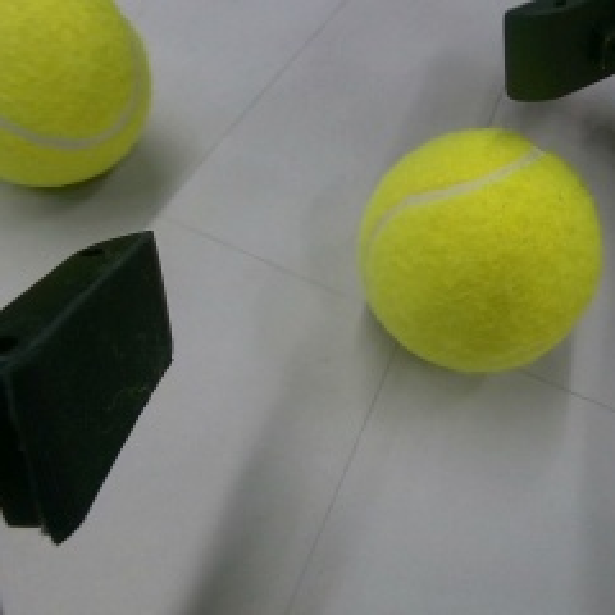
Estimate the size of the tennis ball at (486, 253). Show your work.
Real size ≈ 6.2 cm
Edges: (372, 197), (587, 304)
Size in pixels = √((587 − 372)² + (304 − 197)²) = 240 px
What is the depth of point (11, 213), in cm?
17.6
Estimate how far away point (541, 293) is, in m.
0.132
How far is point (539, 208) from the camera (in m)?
0.130
